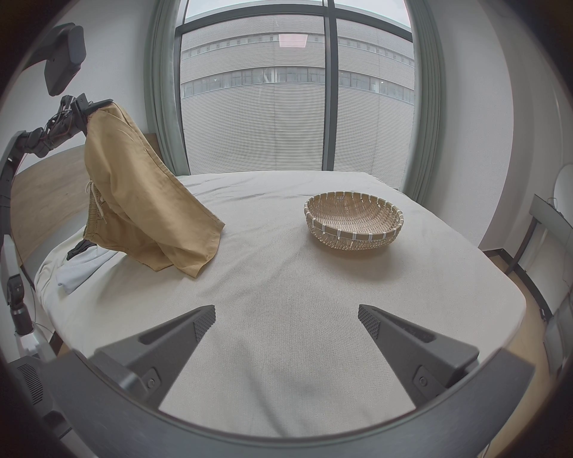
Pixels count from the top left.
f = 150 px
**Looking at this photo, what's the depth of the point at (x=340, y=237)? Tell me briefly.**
The estimated depth of the point at (x=340, y=237) from the camera is 31.0 centimetres.

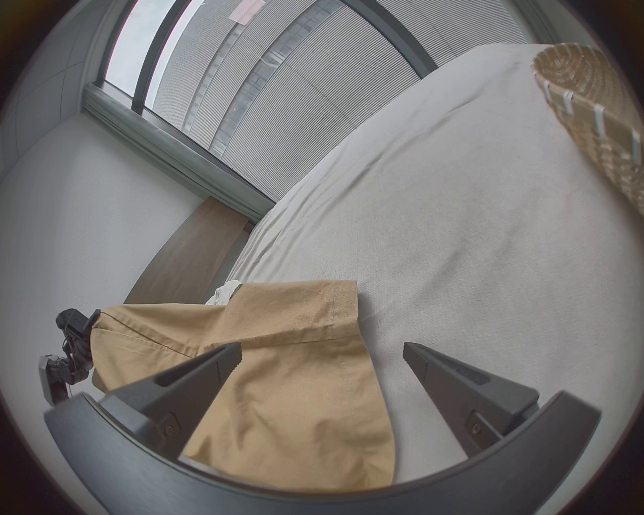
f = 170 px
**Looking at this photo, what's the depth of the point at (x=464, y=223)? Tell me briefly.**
The estimated depth of the point at (x=464, y=223) from the camera is 12.7 centimetres.

